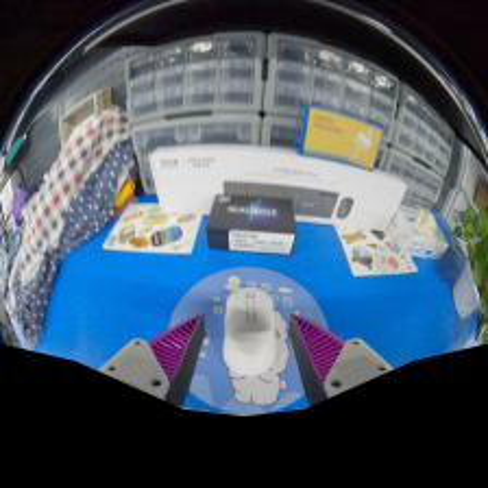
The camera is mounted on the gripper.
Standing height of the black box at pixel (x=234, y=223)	2.1 in
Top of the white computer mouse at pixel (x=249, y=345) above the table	1.9 in
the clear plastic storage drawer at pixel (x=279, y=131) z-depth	12.2 in
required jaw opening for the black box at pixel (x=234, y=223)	3.6 in
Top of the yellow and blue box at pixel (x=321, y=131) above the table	8.9 in
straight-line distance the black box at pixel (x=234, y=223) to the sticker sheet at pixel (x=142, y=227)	8.2 in
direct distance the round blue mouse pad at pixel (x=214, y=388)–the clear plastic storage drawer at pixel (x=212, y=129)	16.4 in
